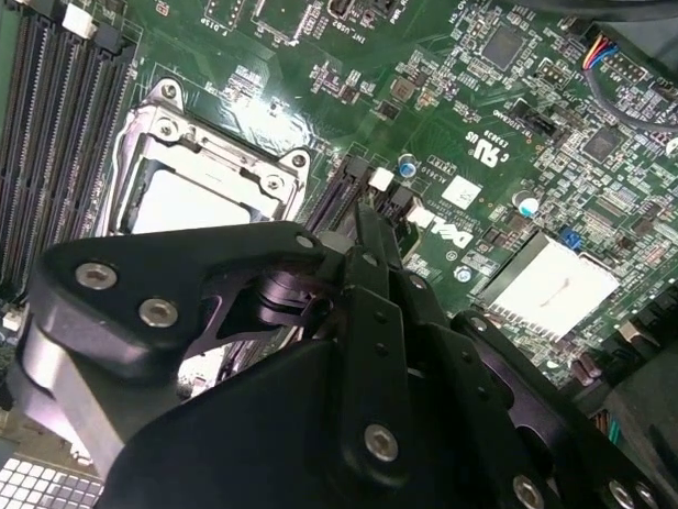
The surface at (78, 192) closer than 35 centimeters to the lens?
Yes.
Given 30 centimeters, is the surface at (273, 181) nearer the camera than that?
Yes.
Please give distance of the surface at (81, 96) from the surface at (331, 163). Report lengths in centimeters.
9.9 centimeters.
